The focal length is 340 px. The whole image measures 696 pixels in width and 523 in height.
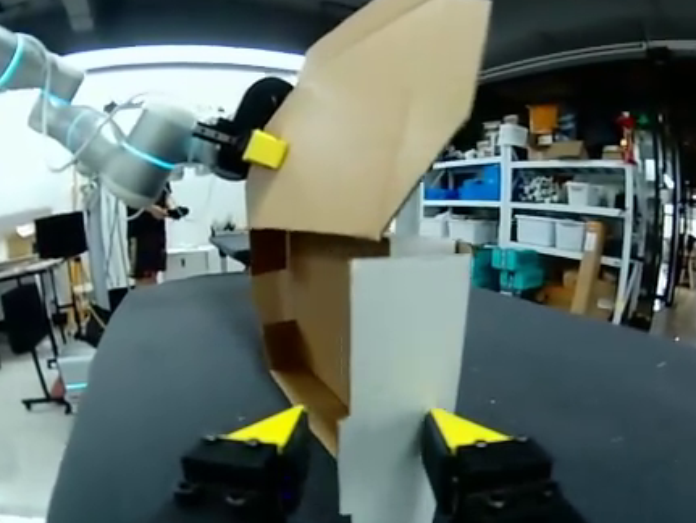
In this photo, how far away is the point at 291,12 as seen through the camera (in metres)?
2.84

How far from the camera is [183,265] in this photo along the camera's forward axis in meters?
2.66

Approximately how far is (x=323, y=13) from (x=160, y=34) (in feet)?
5.68

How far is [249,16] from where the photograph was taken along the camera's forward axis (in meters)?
2.67

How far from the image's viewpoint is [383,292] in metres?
0.10

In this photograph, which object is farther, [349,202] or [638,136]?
[638,136]

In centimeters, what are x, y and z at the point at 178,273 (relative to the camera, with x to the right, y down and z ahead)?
(-146.0, 8.8, 265.6)

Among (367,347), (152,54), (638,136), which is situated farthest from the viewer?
(152,54)

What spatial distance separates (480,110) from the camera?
354.5 cm

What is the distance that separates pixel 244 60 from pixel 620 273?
3728 mm

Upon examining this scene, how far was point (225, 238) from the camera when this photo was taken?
6.787ft

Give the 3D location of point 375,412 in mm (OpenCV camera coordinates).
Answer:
(9, 48, 101)

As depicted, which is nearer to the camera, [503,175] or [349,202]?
[349,202]

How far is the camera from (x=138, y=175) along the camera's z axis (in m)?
0.43

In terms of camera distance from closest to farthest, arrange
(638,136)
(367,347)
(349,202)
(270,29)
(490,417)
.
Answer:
1. (367,347)
2. (349,202)
3. (490,417)
4. (638,136)
5. (270,29)

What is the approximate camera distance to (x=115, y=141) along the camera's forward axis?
0.41 meters

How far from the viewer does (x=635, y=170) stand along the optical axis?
1.76 metres

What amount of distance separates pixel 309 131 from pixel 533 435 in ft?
0.87

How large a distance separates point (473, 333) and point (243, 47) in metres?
3.24

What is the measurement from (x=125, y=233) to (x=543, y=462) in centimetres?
214.2

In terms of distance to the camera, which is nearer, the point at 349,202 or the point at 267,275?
the point at 349,202

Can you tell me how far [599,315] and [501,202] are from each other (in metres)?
1.32

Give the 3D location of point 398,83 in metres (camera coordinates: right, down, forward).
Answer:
(0.021, -0.080, 0.136)
